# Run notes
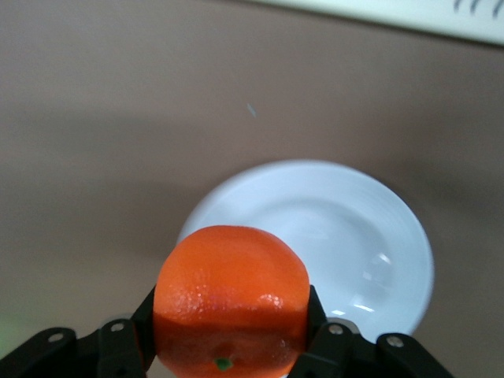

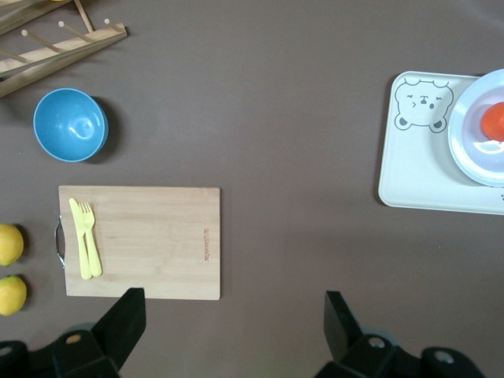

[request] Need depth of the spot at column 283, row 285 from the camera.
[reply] 65.0 centimeters
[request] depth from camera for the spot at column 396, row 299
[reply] 65.2 centimeters
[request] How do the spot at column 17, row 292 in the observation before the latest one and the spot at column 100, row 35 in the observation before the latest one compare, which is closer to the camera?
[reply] the spot at column 100, row 35 in the observation before the latest one
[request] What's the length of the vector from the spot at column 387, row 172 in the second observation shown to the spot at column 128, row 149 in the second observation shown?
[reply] 53.0 centimeters
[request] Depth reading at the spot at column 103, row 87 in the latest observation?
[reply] 60.3 centimeters
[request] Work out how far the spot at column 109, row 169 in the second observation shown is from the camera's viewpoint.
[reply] 62.2 centimeters
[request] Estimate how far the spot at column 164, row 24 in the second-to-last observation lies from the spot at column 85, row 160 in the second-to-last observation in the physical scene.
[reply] 13.6 centimeters
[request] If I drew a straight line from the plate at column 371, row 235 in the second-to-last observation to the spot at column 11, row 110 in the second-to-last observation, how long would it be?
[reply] 33.1 centimeters
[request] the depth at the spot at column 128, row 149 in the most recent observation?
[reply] 61.8 centimeters
